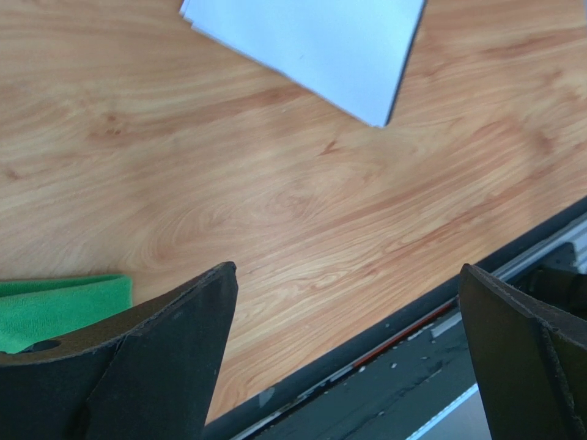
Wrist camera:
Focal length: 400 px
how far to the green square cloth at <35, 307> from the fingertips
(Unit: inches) 10.2 in
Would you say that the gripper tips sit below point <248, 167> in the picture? yes
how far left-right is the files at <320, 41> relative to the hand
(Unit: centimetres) 3.1 cm to the left
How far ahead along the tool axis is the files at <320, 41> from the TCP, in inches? 12.3 in
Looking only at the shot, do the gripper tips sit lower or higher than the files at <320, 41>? lower
